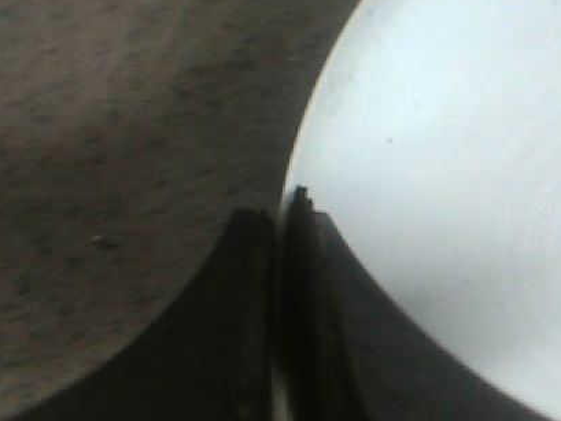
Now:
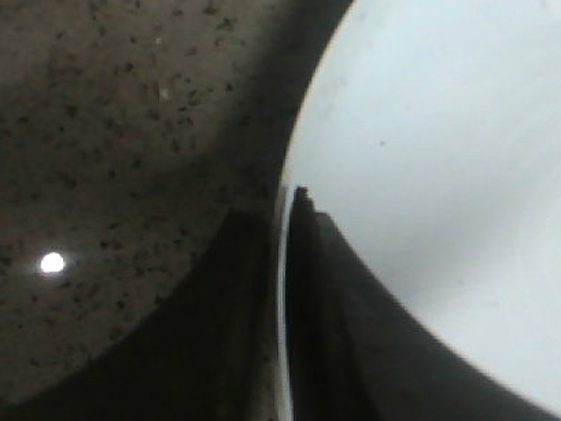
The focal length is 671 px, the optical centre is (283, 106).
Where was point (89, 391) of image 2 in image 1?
on the gripper
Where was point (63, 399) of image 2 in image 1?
on the gripper
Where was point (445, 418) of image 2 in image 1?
on the gripper
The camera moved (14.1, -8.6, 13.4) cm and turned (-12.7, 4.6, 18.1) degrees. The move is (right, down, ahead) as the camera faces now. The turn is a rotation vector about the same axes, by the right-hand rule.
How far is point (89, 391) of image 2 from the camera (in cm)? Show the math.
Same point in image 1: it moves with the camera, so can't triangulate
Depth by eye ≈ 6.3 cm
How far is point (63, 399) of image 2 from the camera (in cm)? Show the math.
Same point in image 1: it moves with the camera, so can't triangulate
Depth by eye ≈ 6.2 cm
